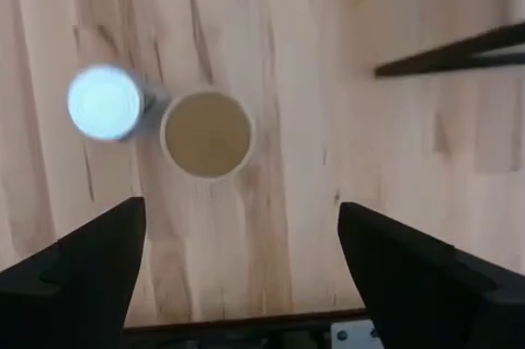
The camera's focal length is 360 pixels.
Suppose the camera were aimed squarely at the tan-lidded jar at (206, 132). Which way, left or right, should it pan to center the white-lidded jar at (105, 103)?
left

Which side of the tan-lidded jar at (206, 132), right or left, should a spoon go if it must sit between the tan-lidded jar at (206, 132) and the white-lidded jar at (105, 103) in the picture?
left

